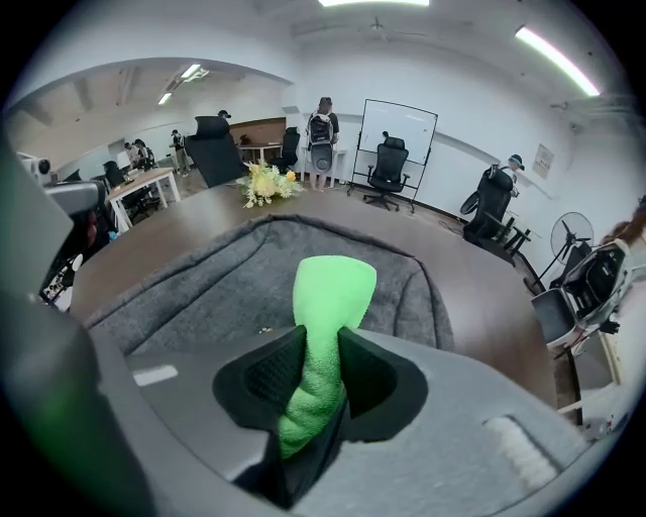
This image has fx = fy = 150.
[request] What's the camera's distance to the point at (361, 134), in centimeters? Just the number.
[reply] 218.3
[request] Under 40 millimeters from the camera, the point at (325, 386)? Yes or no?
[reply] no
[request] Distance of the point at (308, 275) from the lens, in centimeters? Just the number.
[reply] 11.4
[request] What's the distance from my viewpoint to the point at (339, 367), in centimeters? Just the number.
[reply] 8.9
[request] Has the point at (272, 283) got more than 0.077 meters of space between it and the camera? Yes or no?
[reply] yes
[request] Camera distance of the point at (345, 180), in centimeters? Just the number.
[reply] 312.5
